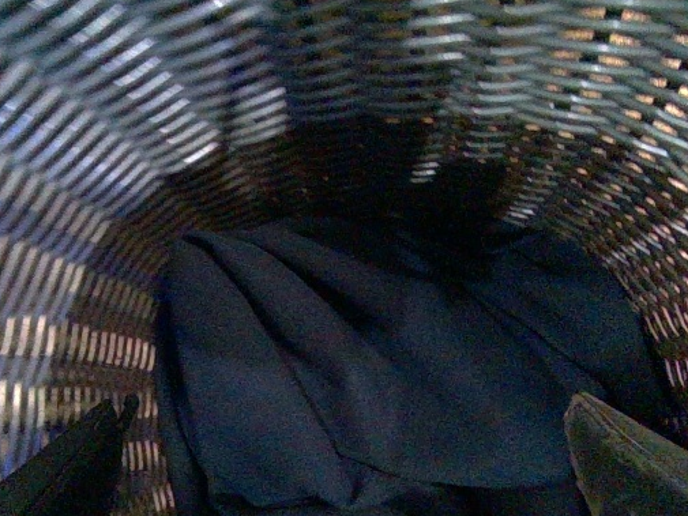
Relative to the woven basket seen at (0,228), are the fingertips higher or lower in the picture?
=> lower
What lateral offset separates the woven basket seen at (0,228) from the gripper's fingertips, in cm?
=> 11.2 cm left
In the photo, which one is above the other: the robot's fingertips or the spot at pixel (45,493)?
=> the robot's fingertips
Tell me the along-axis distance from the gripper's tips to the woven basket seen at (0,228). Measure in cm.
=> 10.5 cm
